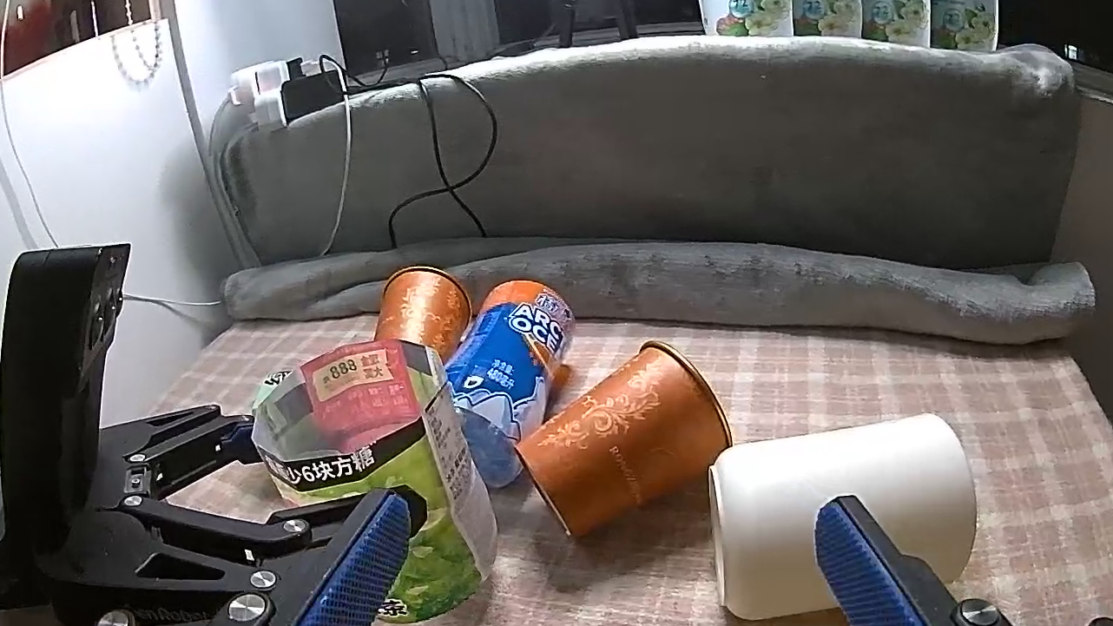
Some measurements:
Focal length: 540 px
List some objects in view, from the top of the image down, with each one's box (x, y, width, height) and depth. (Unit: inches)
- gray blanket: [212, 37, 866, 232]; 12.6 in
- white power strip: [228, 58, 95, 70]; 16.6 in
- gray blanket: [225, 238, 869, 107]; 14.6 in
- orange paper cup: [374, 267, 98, 94]; 14.0 in
- orange paper cup: [518, 341, 214, 196]; 9.1 in
- white cylindrical container: [709, 414, 268, 205]; 6.5 in

